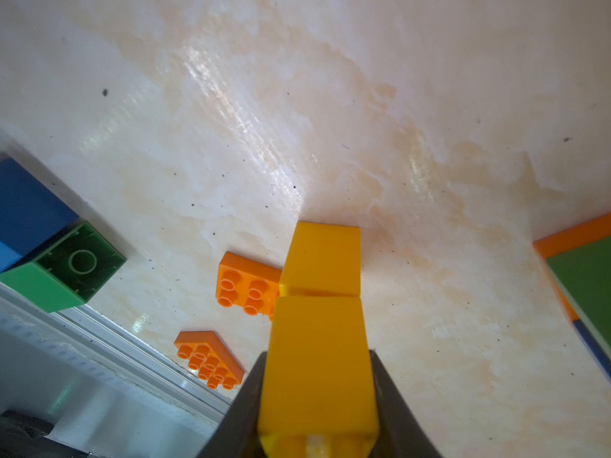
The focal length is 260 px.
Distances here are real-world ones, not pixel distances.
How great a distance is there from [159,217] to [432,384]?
0.23 meters

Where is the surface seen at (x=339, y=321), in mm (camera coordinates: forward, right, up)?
(86, 12, -29)

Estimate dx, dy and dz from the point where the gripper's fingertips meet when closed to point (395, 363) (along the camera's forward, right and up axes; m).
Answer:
(0.100, 0.065, -0.048)

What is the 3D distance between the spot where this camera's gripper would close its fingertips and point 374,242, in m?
0.06

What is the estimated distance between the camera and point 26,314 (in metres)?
0.24

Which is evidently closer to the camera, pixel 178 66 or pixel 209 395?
pixel 178 66

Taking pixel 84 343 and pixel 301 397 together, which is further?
pixel 84 343

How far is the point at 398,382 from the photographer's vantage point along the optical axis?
0.21 m

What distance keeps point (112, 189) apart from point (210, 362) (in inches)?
5.64

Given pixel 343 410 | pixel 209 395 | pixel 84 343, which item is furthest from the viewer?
pixel 209 395

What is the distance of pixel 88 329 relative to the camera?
24.1 centimetres

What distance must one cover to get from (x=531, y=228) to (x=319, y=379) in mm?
114

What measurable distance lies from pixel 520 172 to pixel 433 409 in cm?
21.9

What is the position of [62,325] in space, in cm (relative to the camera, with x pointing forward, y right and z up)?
(24.5, -22.1, -8.2)

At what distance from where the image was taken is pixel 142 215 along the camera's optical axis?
14.5cm

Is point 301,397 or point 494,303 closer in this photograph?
point 301,397

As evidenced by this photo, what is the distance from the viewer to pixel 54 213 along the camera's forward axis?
143 mm

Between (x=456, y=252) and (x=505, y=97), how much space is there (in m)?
0.07

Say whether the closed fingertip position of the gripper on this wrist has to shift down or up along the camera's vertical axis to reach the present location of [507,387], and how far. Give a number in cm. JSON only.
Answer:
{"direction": "down", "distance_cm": 6.4}

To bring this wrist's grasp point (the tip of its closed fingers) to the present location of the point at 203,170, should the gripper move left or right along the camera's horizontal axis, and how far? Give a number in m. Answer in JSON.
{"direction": "left", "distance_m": 0.052}

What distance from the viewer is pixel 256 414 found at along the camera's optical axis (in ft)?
0.23

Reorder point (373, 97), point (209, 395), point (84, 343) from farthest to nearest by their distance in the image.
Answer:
1. point (209, 395)
2. point (84, 343)
3. point (373, 97)

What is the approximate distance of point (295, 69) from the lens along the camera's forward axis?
0.300 ft

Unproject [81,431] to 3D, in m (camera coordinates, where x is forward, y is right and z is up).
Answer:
(0.478, -0.393, -0.332)

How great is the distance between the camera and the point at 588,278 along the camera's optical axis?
3.75 inches

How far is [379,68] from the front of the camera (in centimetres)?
8.7

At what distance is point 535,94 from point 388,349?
0.531 ft
